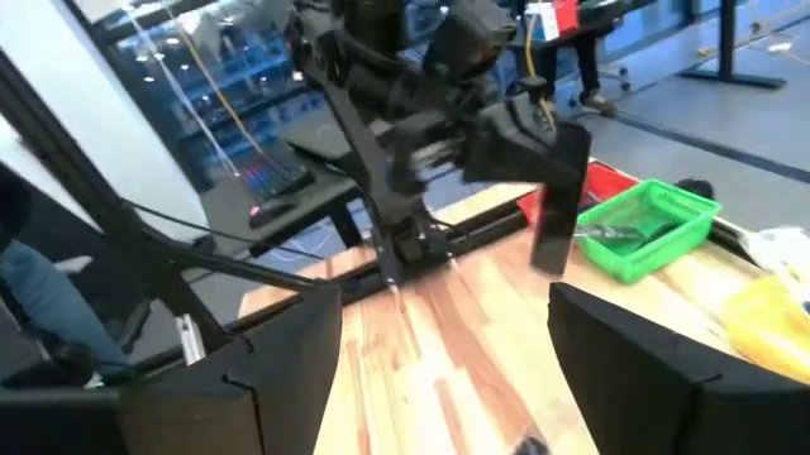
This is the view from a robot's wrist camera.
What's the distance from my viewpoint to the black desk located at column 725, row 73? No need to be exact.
2.85 meters from the camera.
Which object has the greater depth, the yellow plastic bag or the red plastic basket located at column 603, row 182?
Probably the red plastic basket.
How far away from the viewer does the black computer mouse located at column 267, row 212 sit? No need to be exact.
That's 0.97 meters.
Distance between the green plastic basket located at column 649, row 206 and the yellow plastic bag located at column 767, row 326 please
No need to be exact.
The distance is about 0.24 meters.
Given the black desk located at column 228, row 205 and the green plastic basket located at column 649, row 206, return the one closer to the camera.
Pretty sure it's the green plastic basket.
